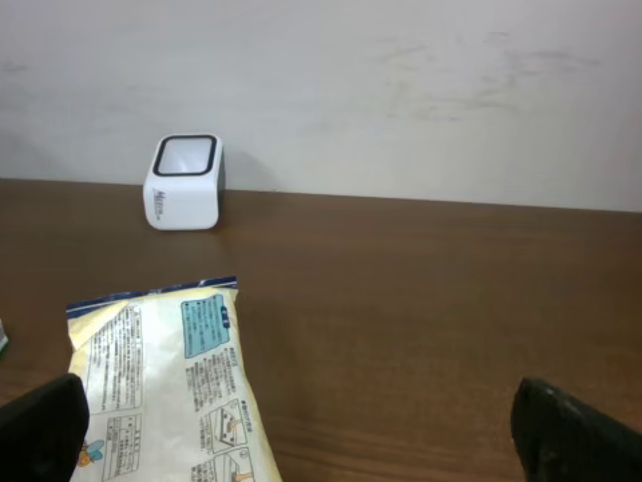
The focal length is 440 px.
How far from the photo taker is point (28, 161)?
2.221ft

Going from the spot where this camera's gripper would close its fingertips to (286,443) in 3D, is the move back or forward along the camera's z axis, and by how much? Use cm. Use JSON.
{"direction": "forward", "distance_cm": 18.3}

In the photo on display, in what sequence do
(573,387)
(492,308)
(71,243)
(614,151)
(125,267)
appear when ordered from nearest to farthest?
(573,387) < (492,308) < (125,267) < (71,243) < (614,151)

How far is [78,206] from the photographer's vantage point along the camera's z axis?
0.60 m

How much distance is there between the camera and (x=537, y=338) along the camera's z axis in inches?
14.69

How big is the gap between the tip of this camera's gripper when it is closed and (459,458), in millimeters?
223

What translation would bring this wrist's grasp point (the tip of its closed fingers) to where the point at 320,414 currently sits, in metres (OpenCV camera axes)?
(0.005, 0.085, 0.205)

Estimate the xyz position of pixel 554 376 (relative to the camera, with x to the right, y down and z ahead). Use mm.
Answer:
(175, 102, 334)

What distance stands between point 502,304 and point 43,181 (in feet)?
2.28

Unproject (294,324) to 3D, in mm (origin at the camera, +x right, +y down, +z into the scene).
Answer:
(-24, 74, 383)

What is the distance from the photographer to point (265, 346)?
35.8 cm

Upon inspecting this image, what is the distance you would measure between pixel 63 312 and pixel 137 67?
1.185ft

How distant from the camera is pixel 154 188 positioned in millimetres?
510

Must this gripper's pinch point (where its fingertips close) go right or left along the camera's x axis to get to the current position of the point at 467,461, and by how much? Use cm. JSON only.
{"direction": "right", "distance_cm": 9.6}

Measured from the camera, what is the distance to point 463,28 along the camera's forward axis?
513mm

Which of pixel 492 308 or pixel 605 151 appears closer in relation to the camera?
pixel 492 308

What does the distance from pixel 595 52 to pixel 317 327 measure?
0.45m

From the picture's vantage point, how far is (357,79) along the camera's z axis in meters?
0.56

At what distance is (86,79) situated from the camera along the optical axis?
1.967 feet

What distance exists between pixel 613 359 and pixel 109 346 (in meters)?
0.39

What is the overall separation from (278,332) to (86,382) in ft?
0.50

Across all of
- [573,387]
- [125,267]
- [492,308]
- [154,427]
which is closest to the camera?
[154,427]

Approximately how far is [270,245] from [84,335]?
0.764ft

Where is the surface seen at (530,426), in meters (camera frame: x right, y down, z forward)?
(0.043, 0.038, 0.091)

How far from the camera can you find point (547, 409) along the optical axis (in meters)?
0.09

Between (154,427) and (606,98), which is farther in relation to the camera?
(606,98)

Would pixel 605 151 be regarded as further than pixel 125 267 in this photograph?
Yes
